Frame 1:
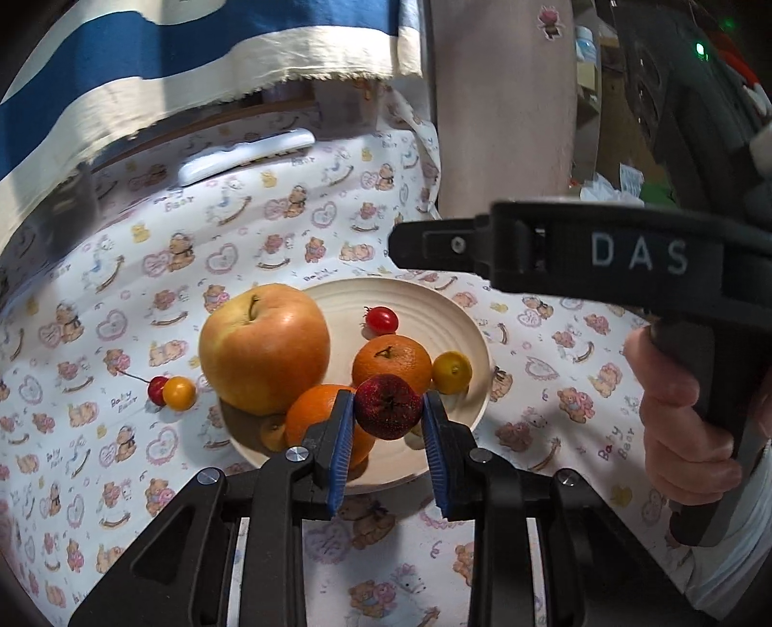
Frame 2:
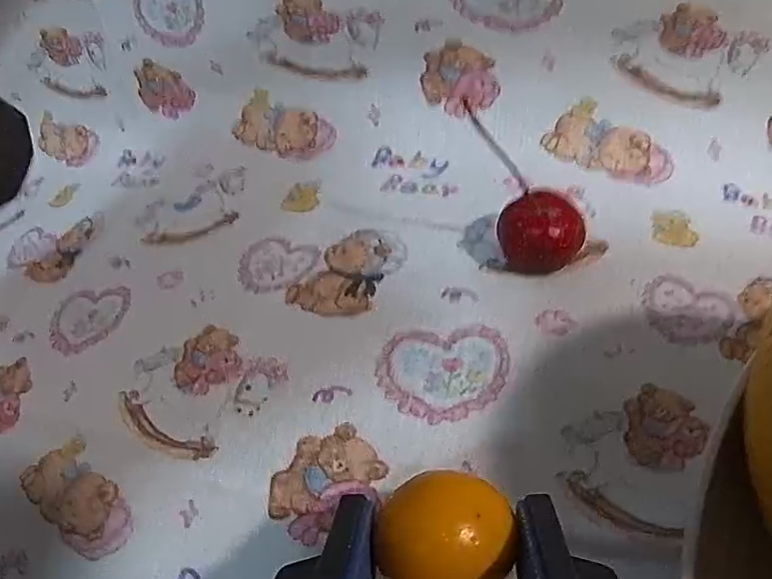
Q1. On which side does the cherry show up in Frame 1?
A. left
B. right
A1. A

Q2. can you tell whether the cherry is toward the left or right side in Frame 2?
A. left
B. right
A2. B

